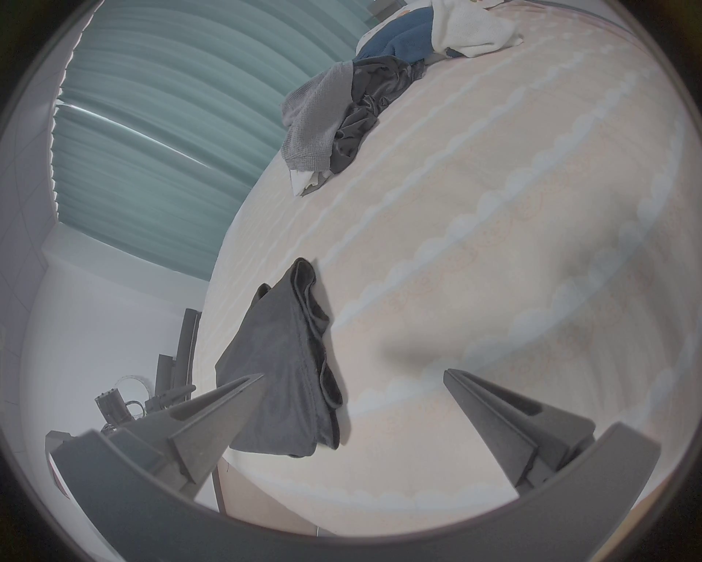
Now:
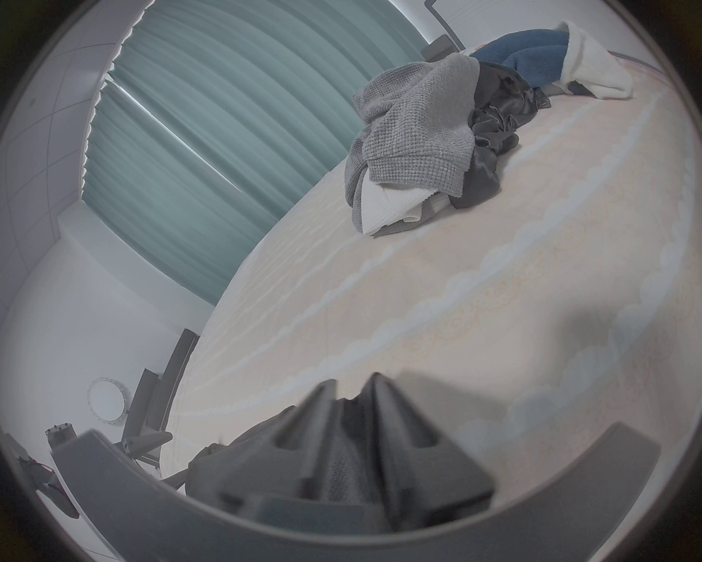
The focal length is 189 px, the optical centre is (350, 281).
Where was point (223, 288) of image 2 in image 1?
[213, 263]
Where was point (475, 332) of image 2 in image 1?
[323, 230]
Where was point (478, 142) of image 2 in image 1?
[338, 136]
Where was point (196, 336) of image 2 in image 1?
[198, 313]
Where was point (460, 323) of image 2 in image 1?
[320, 228]
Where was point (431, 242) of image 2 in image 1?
[320, 195]
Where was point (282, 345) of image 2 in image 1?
[262, 268]
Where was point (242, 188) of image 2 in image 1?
[212, 166]
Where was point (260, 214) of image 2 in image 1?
[235, 186]
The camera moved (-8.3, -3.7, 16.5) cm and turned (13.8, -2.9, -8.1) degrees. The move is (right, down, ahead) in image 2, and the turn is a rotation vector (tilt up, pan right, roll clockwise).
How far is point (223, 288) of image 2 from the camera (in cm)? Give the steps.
Match in image 1: (213, 263)
Lens distortion: too large to triangulate
Estimated depth ≈ 199.9 cm
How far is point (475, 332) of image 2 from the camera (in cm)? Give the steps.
Match in image 1: (323, 230)
Lens distortion: too large to triangulate
Estimated depth ≈ 8.7 cm
